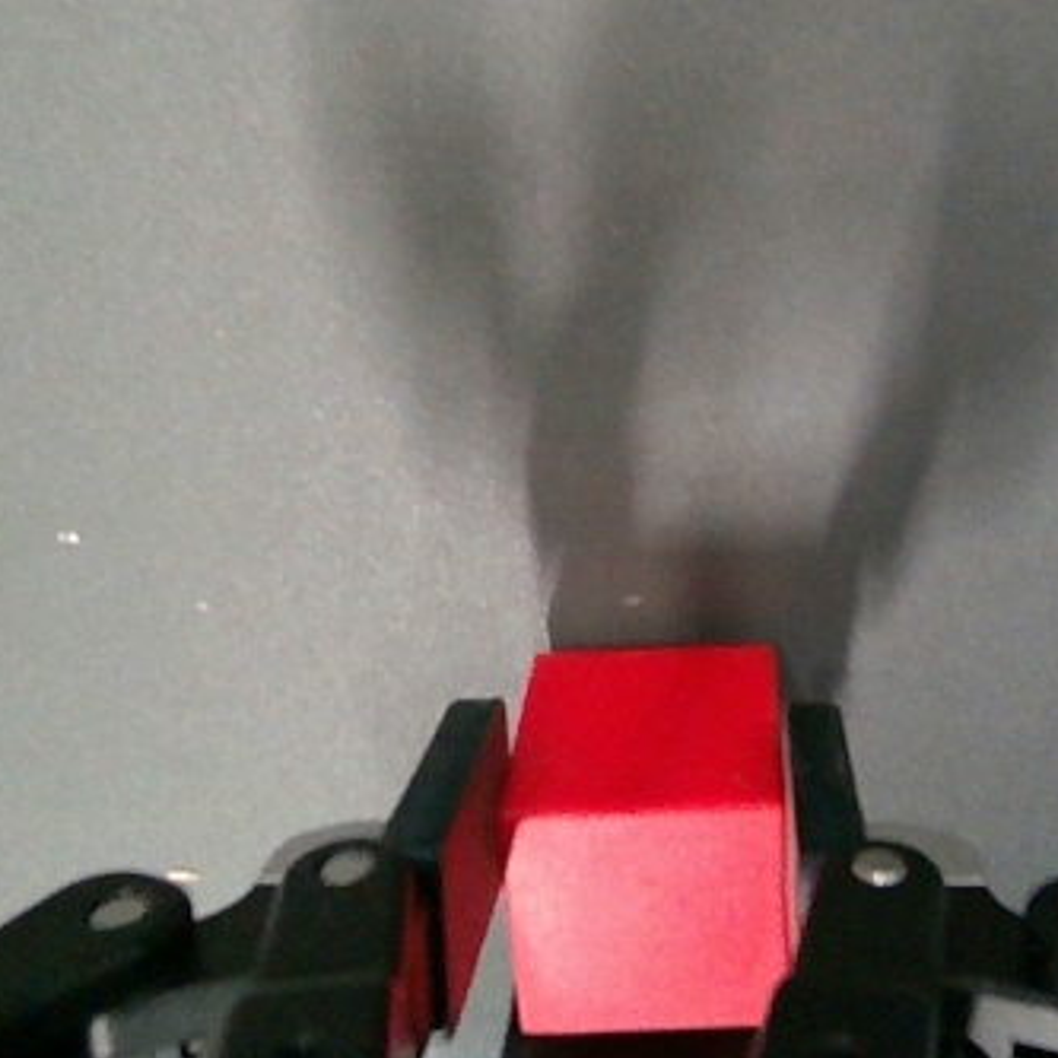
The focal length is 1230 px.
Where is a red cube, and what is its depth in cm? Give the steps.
Pixel: (649, 811)
Edge pixels: (644, 648), (653, 1030)
Apparent size = sqrt((653 - 644)**2 + (1030 - 648)**2) = 382 px
Actual size ~ 4.6 cm
Depth = focal length * actual size / apparent size = 1230 * 4.6 / 382 = 14.8 cm
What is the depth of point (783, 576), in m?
0.171
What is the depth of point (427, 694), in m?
0.179
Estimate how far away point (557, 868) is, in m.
0.142
